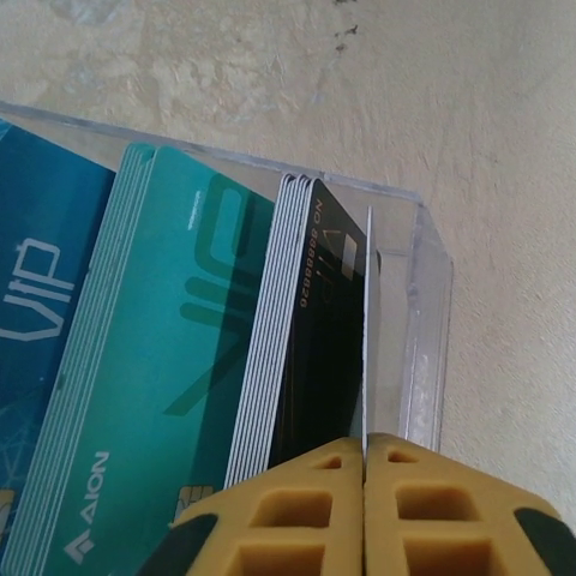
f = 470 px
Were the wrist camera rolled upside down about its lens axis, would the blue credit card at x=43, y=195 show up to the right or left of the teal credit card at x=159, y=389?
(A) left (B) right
(B)
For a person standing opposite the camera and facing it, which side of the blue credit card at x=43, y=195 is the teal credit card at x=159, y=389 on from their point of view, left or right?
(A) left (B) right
(A)
